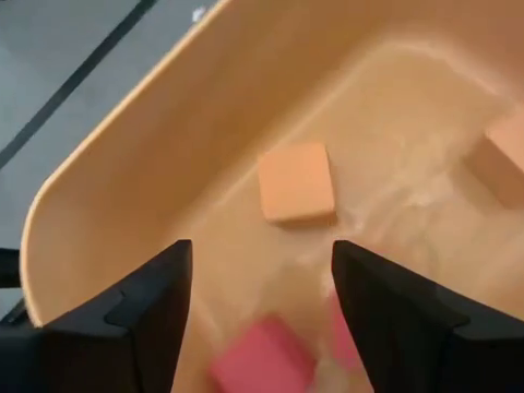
Question: To reach the orange-tan block located at (x=521, y=159), how far do I go left or right, up or down, forward or back in cm? Round it. Answer in JSON. Use signs: + is right and down and forward.
Answer: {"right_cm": 9, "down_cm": -3, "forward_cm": 2}

Question: What forward distance along the tool axis separates the fingertips from the orange bin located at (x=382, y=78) in cm? Round it. Answer in JSON.
Answer: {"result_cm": 8}

Question: up or down, gripper frame, gripper line to the orange bin, how far
Answer in cm. Round it. Answer in JSON. Count down as positive.
Answer: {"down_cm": -5}

Question: Could you tell me how far to the left or right the orange bin is from the fingers in cm? Round it. Answer in JSON. Use signs: + is right.
Answer: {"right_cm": 6}

